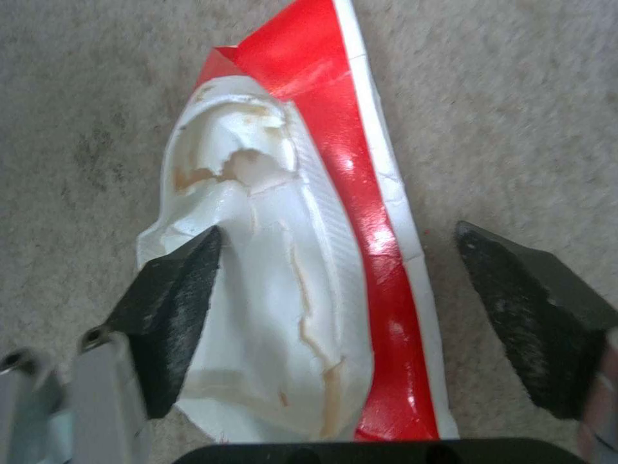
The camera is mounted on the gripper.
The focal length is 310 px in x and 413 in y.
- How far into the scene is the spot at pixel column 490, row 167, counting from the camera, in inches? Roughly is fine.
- 5 in
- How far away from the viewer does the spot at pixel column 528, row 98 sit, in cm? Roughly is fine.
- 12 cm
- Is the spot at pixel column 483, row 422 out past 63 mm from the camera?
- yes
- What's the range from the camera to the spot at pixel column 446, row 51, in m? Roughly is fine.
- 0.13 m
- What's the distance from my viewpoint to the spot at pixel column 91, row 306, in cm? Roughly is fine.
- 14 cm
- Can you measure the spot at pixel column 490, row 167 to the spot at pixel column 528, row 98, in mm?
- 25 mm
